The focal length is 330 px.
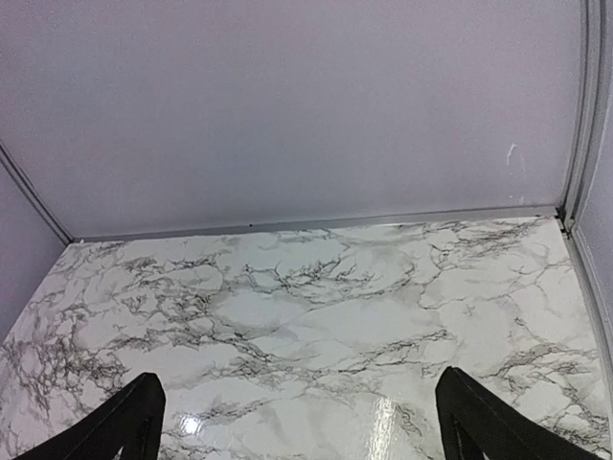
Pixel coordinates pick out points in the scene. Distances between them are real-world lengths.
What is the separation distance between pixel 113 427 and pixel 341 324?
1.092ft

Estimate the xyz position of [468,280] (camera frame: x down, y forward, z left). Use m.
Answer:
(0.063, 0.358, -0.205)

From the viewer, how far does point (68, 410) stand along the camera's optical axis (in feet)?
1.229

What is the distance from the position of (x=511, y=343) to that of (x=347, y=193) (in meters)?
0.313

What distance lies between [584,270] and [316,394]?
1.208 ft

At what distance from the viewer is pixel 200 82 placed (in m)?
0.424

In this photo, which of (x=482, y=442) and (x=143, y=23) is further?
(x=143, y=23)

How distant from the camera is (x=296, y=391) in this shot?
1.074 ft

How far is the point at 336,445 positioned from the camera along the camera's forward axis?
27.1 cm

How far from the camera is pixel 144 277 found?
56.1 centimetres

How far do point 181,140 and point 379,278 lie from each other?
14.58 inches

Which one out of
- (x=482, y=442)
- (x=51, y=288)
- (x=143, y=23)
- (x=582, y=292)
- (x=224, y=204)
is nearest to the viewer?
(x=482, y=442)

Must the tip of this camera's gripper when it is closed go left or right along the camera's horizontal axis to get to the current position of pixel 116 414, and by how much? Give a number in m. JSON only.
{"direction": "left", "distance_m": 0.048}

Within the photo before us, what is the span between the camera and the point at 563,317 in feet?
0.902

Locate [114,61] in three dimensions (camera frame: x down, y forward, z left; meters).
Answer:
(-0.263, 0.421, 0.291)

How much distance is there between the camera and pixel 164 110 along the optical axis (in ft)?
1.538

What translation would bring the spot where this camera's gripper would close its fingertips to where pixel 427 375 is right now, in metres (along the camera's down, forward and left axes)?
(0.097, 0.201, -0.130)

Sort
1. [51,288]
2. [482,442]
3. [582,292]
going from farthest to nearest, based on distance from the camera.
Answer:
1. [51,288]
2. [582,292]
3. [482,442]

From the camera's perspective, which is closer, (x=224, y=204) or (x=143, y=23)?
(x=143, y=23)

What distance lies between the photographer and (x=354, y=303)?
392mm

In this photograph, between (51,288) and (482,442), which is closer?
(482,442)

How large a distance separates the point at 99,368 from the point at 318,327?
35.8 cm

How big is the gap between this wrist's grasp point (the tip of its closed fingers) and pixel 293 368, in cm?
27.8

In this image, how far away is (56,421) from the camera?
1.188 feet

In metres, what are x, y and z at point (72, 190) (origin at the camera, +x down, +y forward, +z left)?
(-0.092, 0.674, 0.551)

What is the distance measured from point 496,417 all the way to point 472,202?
44.4 centimetres

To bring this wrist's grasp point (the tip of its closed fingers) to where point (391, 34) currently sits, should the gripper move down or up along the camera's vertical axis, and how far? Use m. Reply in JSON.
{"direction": "up", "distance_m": 0.272}
